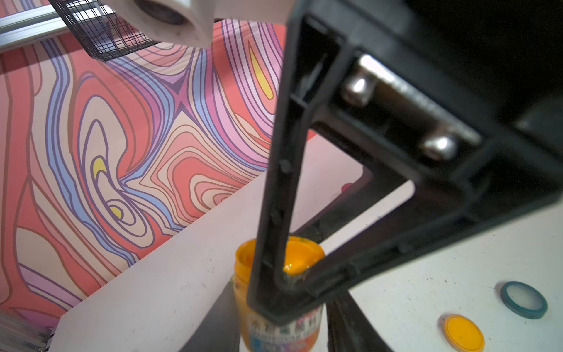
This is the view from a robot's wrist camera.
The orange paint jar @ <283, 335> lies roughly 0.027 meters from the fingertips.
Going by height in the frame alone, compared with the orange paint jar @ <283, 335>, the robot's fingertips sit higher.
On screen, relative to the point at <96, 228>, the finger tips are lower.
